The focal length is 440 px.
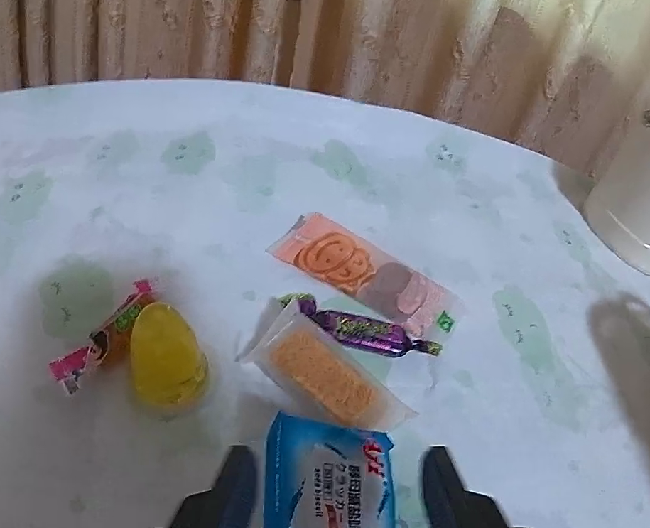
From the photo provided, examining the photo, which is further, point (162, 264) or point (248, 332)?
point (162, 264)

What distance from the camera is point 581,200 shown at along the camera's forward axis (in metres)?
0.449

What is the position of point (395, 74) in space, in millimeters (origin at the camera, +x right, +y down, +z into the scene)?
(143, -409, 863)

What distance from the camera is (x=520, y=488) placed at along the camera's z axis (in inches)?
7.04

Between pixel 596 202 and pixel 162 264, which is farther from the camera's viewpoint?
pixel 596 202

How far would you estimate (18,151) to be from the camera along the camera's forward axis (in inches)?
12.16

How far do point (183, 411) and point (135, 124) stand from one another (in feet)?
0.921

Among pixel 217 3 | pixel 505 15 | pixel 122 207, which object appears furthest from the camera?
pixel 505 15

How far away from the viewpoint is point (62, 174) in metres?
0.291

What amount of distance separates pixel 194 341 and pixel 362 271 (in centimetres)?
11.3

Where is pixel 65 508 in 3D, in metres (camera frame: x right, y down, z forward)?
(-0.107, 0.092, 0.133)

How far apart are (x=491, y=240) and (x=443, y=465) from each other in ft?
0.873

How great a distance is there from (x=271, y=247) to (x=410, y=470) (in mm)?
154

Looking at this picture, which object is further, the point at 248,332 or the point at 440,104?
the point at 440,104

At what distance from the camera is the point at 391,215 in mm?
324

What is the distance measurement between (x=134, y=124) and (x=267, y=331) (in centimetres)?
25.4

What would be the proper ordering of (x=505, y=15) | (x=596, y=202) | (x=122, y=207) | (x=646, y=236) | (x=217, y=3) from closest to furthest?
(x=122, y=207), (x=646, y=236), (x=596, y=202), (x=217, y=3), (x=505, y=15)

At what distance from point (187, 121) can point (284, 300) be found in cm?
21.8

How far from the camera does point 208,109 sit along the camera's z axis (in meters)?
0.368

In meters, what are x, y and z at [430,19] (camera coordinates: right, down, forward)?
(0.202, -0.505, 0.772)

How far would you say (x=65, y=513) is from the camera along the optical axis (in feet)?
0.430

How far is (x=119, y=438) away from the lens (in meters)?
0.162

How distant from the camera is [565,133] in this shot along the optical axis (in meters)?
0.947
